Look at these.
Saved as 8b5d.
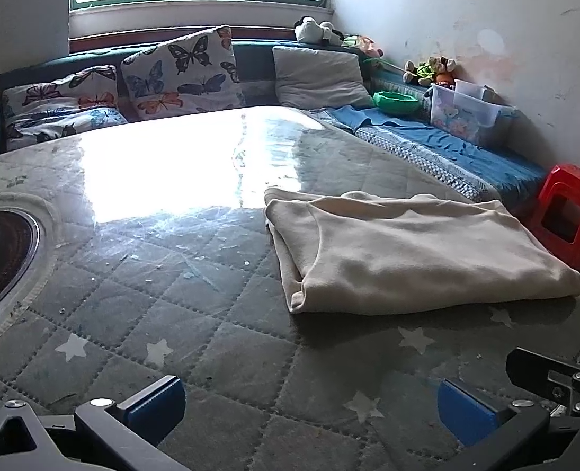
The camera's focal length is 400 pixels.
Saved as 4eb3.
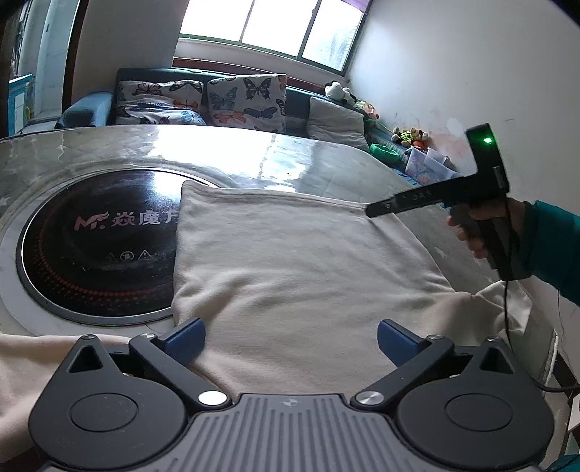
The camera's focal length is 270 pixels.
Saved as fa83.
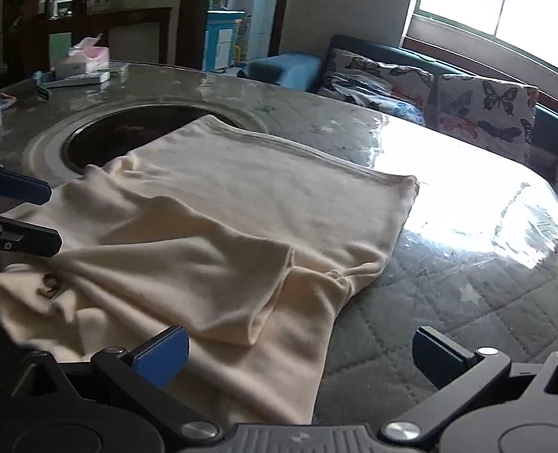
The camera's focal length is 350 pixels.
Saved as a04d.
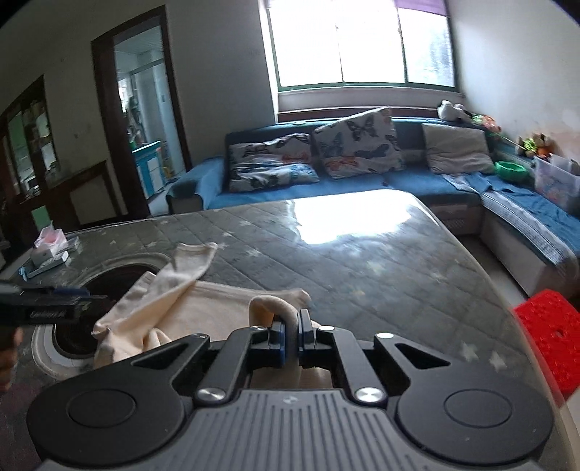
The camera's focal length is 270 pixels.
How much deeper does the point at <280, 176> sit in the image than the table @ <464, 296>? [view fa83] about 9 cm
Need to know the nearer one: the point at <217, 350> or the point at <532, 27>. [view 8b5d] the point at <217, 350>
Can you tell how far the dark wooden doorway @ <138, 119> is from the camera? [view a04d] about 319 cm
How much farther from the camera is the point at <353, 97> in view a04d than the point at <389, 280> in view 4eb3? 201 cm
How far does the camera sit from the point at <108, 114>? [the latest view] about 183 cm
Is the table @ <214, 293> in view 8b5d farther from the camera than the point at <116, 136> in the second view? no
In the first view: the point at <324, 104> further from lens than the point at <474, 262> yes
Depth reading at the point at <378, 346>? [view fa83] about 19 cm
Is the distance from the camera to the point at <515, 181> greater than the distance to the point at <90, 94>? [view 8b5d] no
